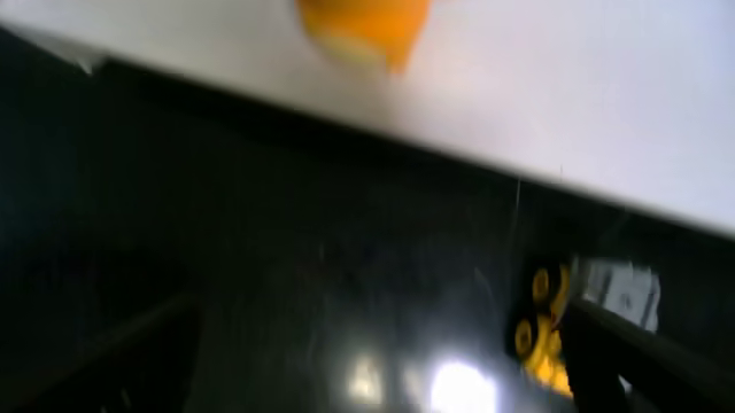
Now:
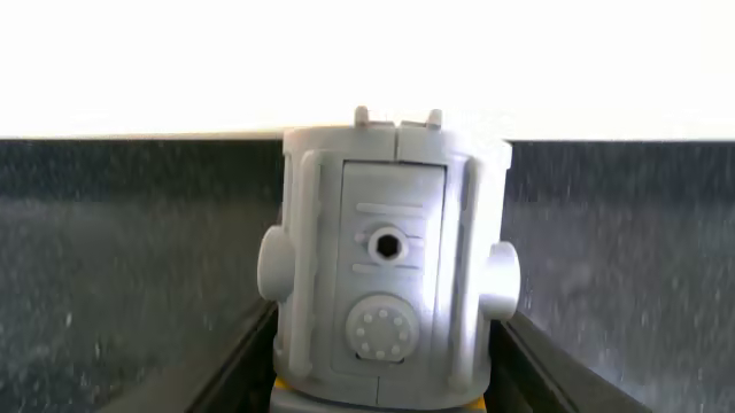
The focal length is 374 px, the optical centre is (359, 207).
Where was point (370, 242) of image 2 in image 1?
out of view
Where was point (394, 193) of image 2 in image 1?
out of view
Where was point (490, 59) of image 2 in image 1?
out of view
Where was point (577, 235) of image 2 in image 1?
[710, 284]
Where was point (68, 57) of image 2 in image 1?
[464, 90]
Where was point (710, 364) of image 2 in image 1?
out of view
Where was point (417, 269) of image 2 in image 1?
out of view
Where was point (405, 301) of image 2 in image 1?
out of view
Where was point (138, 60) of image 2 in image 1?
[515, 107]
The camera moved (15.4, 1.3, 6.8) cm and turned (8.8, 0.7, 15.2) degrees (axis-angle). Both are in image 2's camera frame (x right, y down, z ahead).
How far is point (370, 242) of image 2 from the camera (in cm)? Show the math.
Same point in image 1: out of view, so can't triangulate
Estimated depth ≈ 6.5 cm
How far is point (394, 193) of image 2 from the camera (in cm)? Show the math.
Same point in image 1: out of view, so can't triangulate
Estimated depth ≈ 6.6 cm
